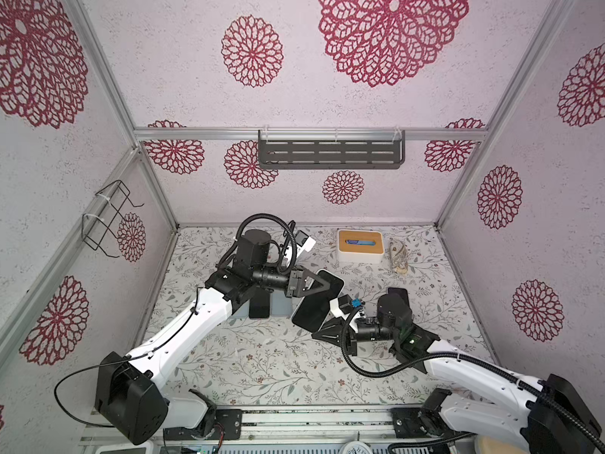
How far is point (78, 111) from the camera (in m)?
0.718
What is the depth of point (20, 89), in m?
0.569
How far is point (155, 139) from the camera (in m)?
0.973
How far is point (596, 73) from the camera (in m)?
0.632
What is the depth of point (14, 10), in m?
0.554
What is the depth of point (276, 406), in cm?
79.3
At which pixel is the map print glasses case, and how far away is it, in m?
(397, 252), 1.104 m
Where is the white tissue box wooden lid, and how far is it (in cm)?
(354, 246), 110.8 cm
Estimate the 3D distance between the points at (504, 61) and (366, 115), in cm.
39.2
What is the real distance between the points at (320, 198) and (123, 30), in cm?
79.6
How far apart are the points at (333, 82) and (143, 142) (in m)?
0.666
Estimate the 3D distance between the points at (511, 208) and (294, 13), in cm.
84.5
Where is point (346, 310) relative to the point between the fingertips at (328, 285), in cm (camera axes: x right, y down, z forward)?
3.2, 4.5, -5.4
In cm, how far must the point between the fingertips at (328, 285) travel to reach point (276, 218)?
22.2
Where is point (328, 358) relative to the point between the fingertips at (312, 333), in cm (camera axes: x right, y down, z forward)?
6.1, 13.4, 18.9
